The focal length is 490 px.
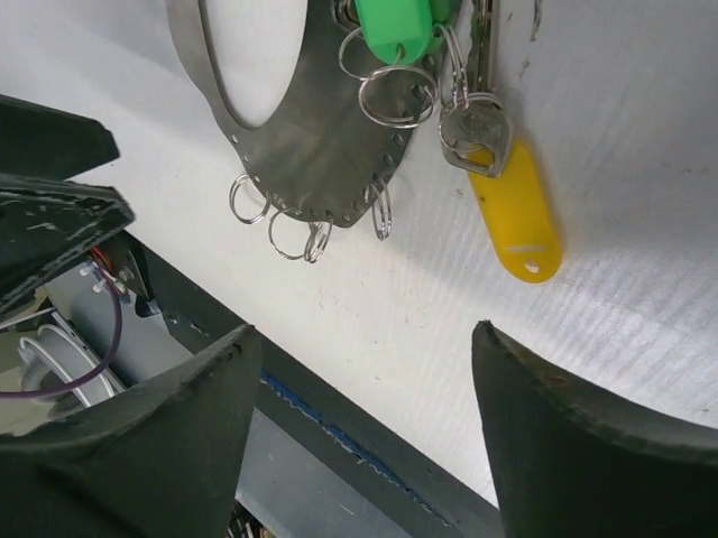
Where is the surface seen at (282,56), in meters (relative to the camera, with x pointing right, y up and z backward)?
(-0.027, 0.076, -0.175)

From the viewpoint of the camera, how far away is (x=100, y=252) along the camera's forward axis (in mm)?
430

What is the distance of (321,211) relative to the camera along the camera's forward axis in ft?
0.678

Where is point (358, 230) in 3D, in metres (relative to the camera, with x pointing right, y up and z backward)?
(0.000, 0.016, -0.201)

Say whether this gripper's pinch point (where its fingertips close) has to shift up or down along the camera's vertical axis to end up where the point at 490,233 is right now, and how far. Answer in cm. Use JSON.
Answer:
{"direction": "up", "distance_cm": 3.0}

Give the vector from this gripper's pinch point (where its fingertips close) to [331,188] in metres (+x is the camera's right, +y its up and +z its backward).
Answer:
(-0.013, 0.051, -0.045)

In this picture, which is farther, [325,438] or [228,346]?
[325,438]

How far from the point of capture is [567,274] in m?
0.148

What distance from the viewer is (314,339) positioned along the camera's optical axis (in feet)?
0.920

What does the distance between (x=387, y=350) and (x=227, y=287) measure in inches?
5.23

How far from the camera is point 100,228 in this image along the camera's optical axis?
0.525 ft

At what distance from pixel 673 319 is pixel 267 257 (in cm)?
18.9

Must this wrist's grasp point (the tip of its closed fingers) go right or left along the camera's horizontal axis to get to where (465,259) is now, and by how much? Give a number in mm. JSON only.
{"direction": "right", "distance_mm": 36}

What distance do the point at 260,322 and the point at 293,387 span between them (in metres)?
0.060

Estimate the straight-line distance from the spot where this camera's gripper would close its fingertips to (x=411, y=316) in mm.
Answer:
65

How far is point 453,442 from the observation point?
0.806ft

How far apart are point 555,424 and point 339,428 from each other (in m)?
0.266

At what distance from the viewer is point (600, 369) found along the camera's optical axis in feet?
0.524

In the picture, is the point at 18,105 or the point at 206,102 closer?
the point at 18,105

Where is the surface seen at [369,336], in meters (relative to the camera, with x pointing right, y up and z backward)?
(0.005, -0.034, -0.242)

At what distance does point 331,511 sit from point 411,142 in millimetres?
404

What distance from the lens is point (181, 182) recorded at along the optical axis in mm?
278

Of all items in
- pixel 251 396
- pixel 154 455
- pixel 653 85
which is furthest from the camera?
pixel 251 396

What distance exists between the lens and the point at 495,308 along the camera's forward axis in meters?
0.175

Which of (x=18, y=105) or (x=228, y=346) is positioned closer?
(x=228, y=346)

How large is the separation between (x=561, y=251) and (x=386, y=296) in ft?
0.286

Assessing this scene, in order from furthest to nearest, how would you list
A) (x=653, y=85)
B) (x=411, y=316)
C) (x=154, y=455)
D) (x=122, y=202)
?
(x=411, y=316)
(x=122, y=202)
(x=653, y=85)
(x=154, y=455)
